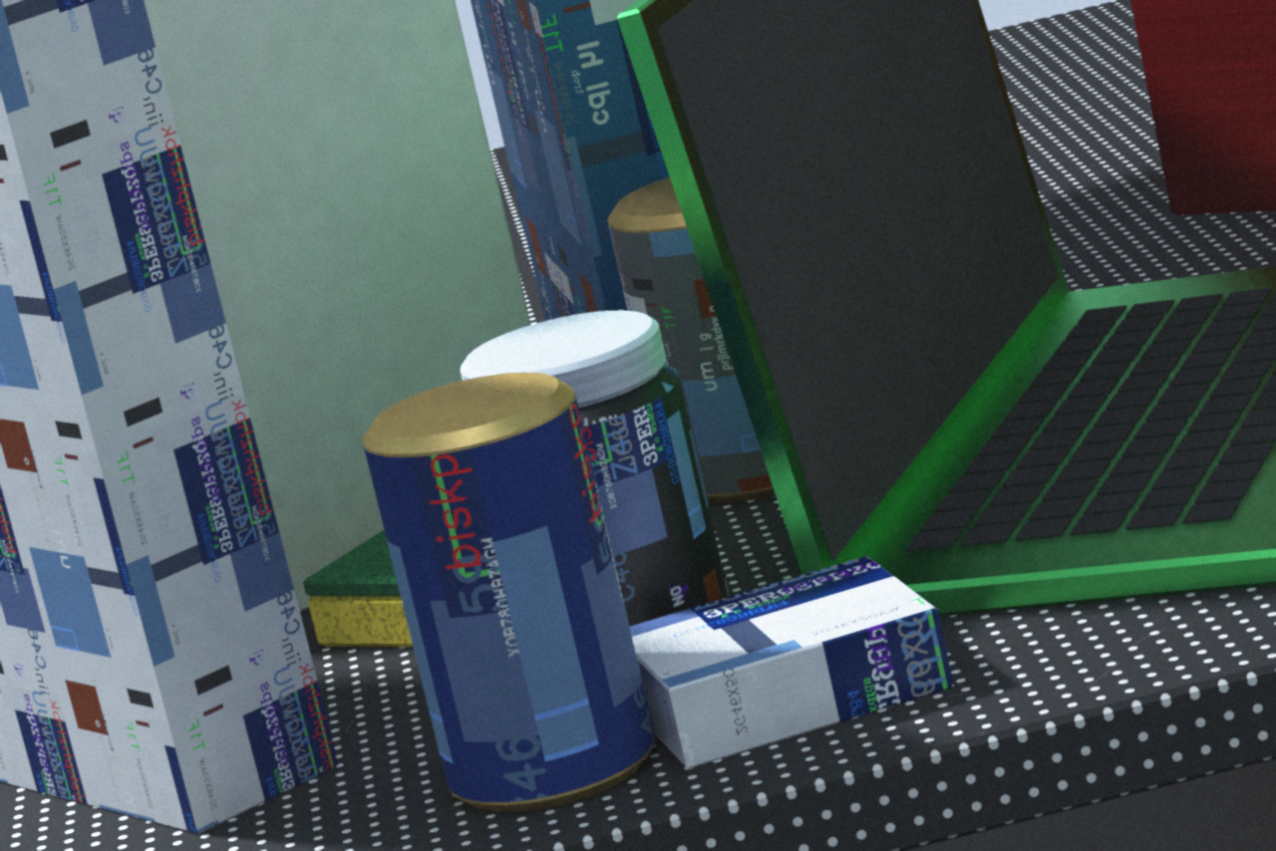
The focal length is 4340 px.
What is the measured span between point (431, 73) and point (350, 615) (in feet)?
0.668

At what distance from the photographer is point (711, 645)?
1.348m

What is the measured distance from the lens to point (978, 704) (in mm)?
1324

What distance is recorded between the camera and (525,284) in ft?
6.474

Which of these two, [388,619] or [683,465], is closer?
[683,465]

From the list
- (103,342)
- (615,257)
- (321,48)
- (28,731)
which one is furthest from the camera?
(615,257)

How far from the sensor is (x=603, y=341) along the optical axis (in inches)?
55.14

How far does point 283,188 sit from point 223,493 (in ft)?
0.694

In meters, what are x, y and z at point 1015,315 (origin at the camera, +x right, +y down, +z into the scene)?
(0.143, -0.042, 1.644)

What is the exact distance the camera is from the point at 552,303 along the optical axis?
1812mm

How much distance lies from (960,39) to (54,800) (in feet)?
1.549

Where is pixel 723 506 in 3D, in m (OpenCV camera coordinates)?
(0.031, 0.030, 1.578)

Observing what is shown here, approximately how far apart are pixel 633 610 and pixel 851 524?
0.290 feet

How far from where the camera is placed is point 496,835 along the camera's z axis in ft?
4.288

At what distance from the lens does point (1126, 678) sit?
1.318 m

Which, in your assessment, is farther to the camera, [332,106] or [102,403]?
[332,106]

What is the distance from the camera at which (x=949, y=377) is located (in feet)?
5.125

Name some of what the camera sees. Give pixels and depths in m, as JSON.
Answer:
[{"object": "can", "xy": [510, 591], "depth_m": 1.297}, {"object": "laptop", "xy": [949, 319], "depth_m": 1.575}]
